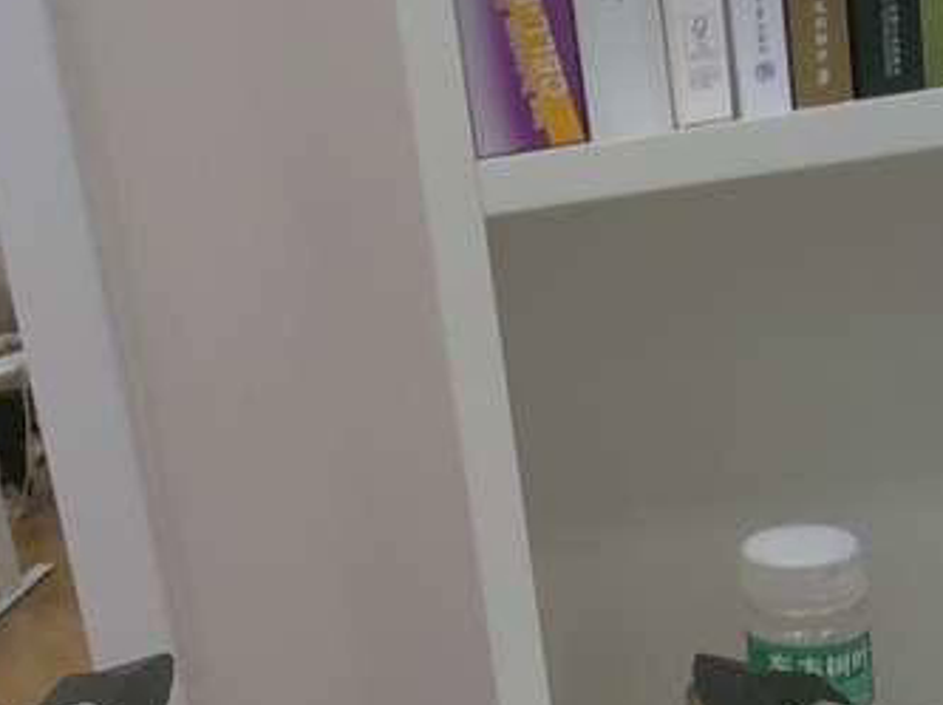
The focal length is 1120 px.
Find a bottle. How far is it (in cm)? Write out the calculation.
Pixel: (805, 581)
Edges: (748, 621), (867, 614)
Span in the image = sqrt((867 - 748)^2 + (621 - 614)^2) = 119 px
Real span: about 3.9 cm
Distance from the camera = focal length * real span / span in the image = 1120 * 3.9 / 119 = 36.7 cm
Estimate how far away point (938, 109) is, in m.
0.342
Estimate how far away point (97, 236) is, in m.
0.618
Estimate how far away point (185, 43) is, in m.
0.592
